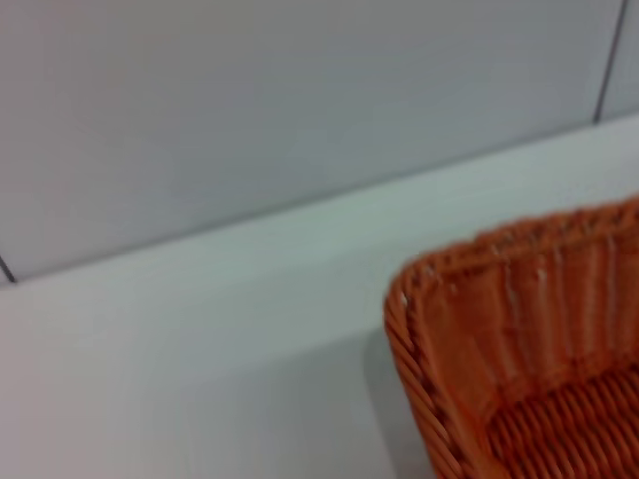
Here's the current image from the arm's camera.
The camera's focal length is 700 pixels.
The depth of the orange basket @ <534, 339> is 14.1 inches.
The depth of the point at <205, 342> is 16.0 inches.
The depth of the point at <15, 2> is 12.8 inches.
